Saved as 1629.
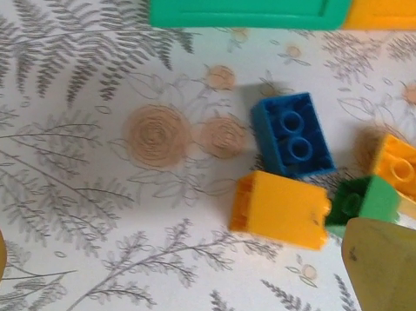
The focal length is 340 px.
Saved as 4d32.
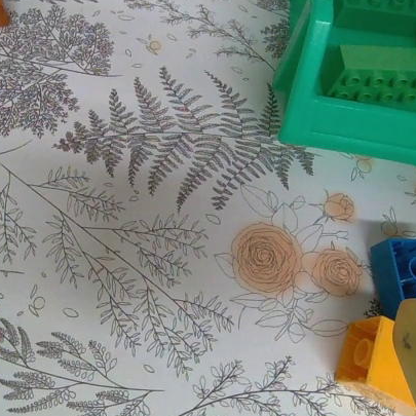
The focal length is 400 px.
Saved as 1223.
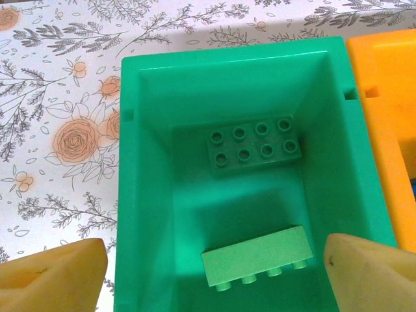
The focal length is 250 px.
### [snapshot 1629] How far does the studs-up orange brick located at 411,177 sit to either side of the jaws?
Looks like 13.8 cm right.

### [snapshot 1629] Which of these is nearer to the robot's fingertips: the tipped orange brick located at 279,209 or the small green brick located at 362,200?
Should be the tipped orange brick.

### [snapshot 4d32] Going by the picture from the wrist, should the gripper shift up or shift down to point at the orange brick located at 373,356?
That's a move down.

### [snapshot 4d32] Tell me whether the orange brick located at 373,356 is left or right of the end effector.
I'd say right.

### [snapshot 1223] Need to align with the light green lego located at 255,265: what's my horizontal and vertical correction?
Just 2.4 cm right and 4.9 cm down.

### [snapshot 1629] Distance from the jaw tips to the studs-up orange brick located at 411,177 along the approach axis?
8.9 cm along the approach axis.

